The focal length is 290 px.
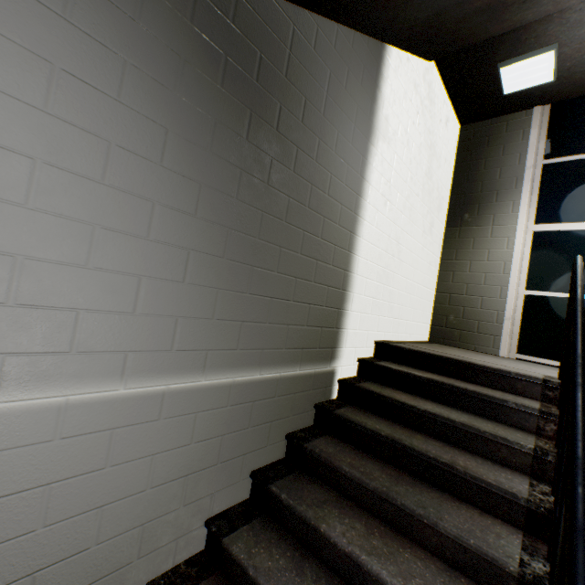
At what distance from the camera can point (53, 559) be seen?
1.14 metres

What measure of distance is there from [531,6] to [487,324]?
3269mm

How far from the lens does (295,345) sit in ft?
6.92

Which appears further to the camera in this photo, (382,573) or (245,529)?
(245,529)

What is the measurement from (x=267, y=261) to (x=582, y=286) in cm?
194

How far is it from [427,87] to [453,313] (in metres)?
2.92

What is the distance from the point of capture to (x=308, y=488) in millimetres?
1818

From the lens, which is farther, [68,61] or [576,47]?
[576,47]

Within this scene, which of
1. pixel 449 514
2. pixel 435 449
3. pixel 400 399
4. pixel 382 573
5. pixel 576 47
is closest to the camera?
pixel 382 573

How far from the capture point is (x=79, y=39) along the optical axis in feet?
3.42

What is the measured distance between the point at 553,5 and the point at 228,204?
341cm

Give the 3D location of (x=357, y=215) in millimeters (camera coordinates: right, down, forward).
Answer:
(573, -677, 2564)

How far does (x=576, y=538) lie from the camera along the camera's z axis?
0.70 meters

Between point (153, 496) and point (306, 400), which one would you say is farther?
point (306, 400)

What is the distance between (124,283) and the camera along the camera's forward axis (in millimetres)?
1231

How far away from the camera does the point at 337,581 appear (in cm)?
142

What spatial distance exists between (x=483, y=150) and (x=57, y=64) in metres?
5.02

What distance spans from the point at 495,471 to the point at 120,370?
82.3 inches

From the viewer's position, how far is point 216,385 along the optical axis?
1630 mm

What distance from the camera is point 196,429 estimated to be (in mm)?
1565

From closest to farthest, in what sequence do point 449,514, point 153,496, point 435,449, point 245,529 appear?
point 153,496 < point 449,514 < point 245,529 < point 435,449

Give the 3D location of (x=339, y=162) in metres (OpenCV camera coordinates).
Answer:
(0.37, -1.02, 2.28)

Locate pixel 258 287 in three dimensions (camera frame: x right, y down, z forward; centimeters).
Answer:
(-21, -3, 179)
